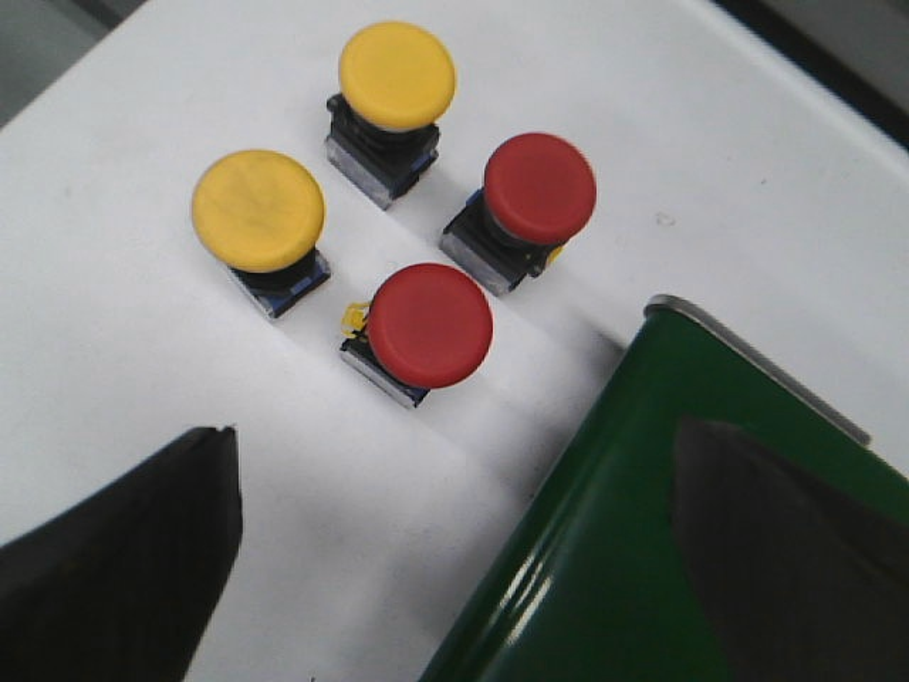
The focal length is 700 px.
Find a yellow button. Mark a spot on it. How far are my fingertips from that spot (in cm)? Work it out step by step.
Where the fingertips would meet: pixel (453, 511), depth ≈ 11.6 cm
Yellow button: pixel (257, 199), depth ≈ 20.7 cm
Forward = object depth − fingertip depth = 20.7 − 11.6 = 9.1 cm
Right of the fingertips ≈ -5.8 cm
Down from the fingertips ≈ -6.6 cm
Distance = √(forward² + right² + down²) = √(9.1² + (-5.8)² + (-6.6)²) = 12.6 cm
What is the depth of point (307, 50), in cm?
30.2
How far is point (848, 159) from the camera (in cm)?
34.5
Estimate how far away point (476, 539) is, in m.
0.270
